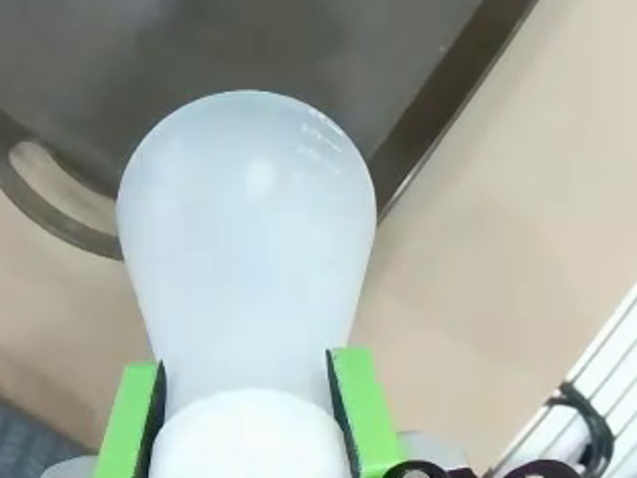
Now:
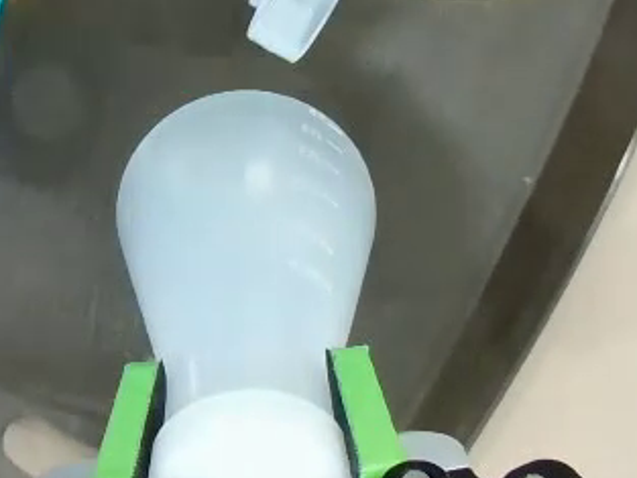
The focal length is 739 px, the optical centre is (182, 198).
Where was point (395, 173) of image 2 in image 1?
[351, 16]
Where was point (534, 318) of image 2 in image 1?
[431, 137]
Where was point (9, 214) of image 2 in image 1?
out of view
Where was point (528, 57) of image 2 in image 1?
out of view
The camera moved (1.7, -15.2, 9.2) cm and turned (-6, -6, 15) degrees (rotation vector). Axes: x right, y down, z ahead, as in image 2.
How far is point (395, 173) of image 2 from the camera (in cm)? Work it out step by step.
In image 1: (351, 16)
Lens distortion: too large to triangulate
Depth ≈ 26.6 cm
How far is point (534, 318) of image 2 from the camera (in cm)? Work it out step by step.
In image 1: (431, 137)
Lens distortion: too large to triangulate
Depth ≈ 25.6 cm
